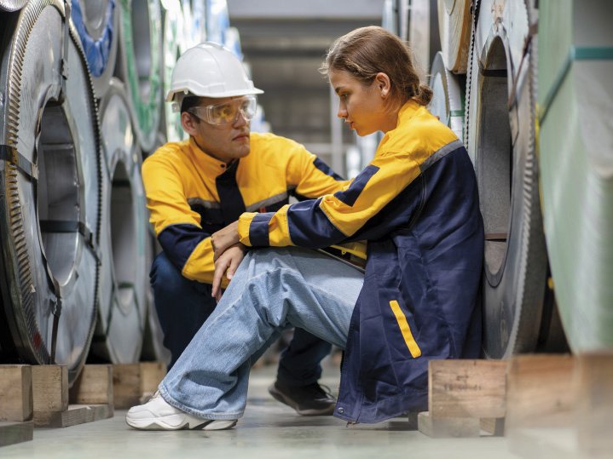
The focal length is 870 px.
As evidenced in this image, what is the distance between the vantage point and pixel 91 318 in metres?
3.47

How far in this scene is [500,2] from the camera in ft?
7.58

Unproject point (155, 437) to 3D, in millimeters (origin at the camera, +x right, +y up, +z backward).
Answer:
(-384, -530, -2221)

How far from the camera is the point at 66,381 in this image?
2.61m

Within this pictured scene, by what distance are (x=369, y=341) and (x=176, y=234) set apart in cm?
93

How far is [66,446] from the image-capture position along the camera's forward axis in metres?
2.06

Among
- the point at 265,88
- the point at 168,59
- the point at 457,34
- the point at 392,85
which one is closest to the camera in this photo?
the point at 392,85

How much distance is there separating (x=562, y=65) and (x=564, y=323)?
1.57 ft

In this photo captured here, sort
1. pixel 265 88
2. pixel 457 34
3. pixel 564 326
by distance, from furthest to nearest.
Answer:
pixel 265 88 > pixel 457 34 > pixel 564 326

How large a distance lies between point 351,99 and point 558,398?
1226mm

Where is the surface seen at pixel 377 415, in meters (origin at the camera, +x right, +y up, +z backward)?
(0.18, -0.47, -2.22)

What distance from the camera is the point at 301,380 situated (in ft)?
10.5

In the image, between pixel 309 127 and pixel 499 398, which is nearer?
pixel 499 398

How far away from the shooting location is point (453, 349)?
2246mm

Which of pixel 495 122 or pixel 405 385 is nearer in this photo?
pixel 405 385

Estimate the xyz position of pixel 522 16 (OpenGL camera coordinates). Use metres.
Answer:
(0.50, 0.49, -2.02)

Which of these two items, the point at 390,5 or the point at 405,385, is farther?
the point at 390,5

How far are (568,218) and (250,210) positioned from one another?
1.76 m

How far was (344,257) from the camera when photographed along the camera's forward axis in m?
2.46

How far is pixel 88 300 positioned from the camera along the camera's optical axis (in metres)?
3.47

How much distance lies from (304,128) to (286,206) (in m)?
16.0

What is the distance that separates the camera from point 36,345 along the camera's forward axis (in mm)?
2656

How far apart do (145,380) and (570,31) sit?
9.45 ft
